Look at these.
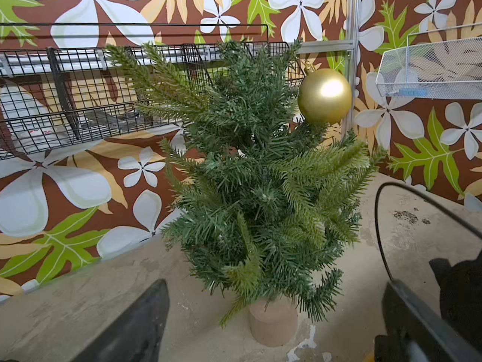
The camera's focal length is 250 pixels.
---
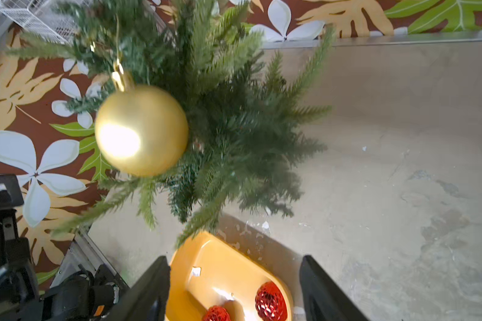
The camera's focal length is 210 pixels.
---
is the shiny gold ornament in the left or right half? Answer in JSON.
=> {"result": "left"}
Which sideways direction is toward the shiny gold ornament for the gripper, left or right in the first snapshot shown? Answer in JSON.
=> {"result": "right"}
